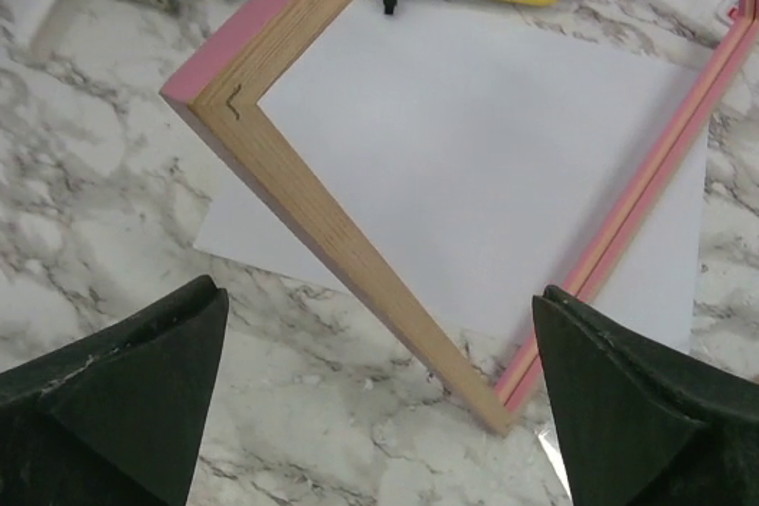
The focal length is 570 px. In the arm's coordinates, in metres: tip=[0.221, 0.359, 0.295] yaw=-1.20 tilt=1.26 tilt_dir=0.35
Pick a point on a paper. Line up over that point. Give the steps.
Paper: pixel (478, 139)
Going straight down, the gripper lands at: (362, 400)
Offset right in the picture ~ 0.097 m
Offset up in the picture ~ 0.217 m
Picture right, in the arm's axes = (cos(yaw), sin(yaw)) = (cos(-1.20), sin(-1.20)) = (0.362, -0.932)
Picture up, in the arm's axes = (-sin(yaw), cos(yaw)) = (0.932, 0.362)
Move = offset right * picture right + offset up * picture up = 0.097 * (0.362, -0.932) + 0.217 * (0.932, 0.362) = (0.237, -0.012) m
Target = tip + move = (0.221, 0.359) + (0.237, -0.012) = (0.458, 0.347) m
Length of the move = sqrt(0.237**2 + (-0.012)**2) = 0.237 m
Lined up already (within 0.02 m)? 0.237 >= 0.02, so no
